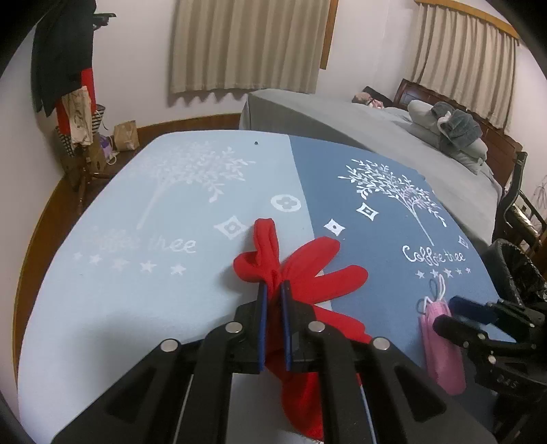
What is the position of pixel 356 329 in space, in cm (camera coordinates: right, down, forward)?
(5.5, 6.5, 12.1)

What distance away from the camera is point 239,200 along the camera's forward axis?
22.3 cm

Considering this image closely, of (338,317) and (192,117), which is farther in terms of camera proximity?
(192,117)

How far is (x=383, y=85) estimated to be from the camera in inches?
84.31

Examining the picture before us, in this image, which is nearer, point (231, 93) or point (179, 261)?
point (179, 261)

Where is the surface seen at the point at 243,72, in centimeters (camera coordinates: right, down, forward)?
(-27.6, -149.9, 152.2)

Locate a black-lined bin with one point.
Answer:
(520,273)

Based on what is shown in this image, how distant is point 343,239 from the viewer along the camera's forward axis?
201mm

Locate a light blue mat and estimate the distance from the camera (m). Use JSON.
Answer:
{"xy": [137, 222], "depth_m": 0.179}

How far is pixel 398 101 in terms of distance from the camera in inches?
78.74

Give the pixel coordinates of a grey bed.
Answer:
(376, 126)

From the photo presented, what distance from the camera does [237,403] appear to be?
0.293 ft

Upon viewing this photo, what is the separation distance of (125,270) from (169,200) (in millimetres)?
97

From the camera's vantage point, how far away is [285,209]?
22.1 cm

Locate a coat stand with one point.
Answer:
(84, 177)

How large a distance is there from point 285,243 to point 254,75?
208.0 centimetres

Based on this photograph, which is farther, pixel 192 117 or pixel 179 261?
pixel 192 117

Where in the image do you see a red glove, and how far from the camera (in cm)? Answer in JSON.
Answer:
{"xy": [308, 270], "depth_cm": 15.8}

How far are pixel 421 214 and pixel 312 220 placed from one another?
0.633 ft

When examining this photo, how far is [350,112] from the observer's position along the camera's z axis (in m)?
1.13

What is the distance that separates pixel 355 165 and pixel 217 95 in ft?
6.12

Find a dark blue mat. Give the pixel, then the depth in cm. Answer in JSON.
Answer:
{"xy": [393, 222], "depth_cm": 23.5}

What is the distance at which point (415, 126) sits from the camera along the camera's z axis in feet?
4.18
